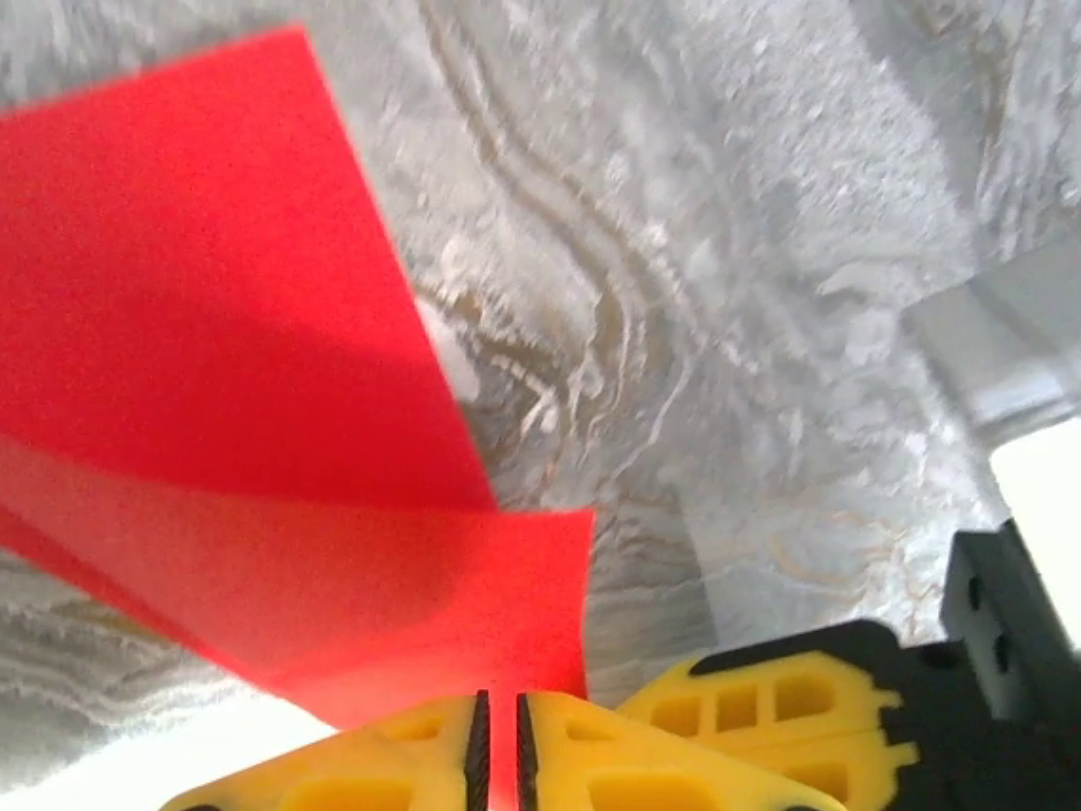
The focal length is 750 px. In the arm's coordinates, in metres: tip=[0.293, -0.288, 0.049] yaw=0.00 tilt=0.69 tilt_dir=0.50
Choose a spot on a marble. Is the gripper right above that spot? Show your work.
Marble: at (669, 209)
Spot straight below the gripper: (380, 647)
Error right in the picture ≈ 0.064 m
Error up in the picture ≈ 0.075 m
Picture right, in the arm's axes = (cos(yaw), sin(yaw)) = (cos(0.00), sin(0.00)) = (1.000, 0.000)
Picture up, in the arm's axes = (-sin(yaw), cos(yaw)) = (0.000, 1.000)
Move = error right × picture right + error up × picture up = 0.064 × (1.000, 0.000) + 0.075 × (0.000, 1.000) = (0.064, 0.075) m
New position = tip + move = (0.293, -0.288) + (0.064, 0.075) = (0.357, -0.213) m
Distance to move = √(0.064² + 0.075²) = 0.099 m
Lined up (within 0.02 m)? 0.099 ≥ 0.02, so no
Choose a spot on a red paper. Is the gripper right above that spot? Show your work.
Red paper: at (154, 365)
Spot straight below the gripper: (380, 647)
Error right in the picture ≈ -0.031 m
Error up in the picture ≈ 0.046 m
Picture right, in the arm's axes = (cos(yaw), sin(yaw)) = (cos(0.00), sin(0.00)) = (1.000, 0.000)
Picture up, in the arm's axes = (-sin(yaw), cos(yaw)) = (0.000, 1.000)
Move = error right × picture right + error up × picture up = -0.031 × (1.000, 0.000) + 0.046 × (0.000, 1.000) = (-0.031, 0.046) m
New position = tip + move = (0.293, -0.288) + (-0.031, 0.046) = (0.262, -0.242) m
Distance to move = √((-0.031)² + 0.046²) = 0.055 m
Lined up (within 0.02 m)? 0.055 ≥ 0.02, so no
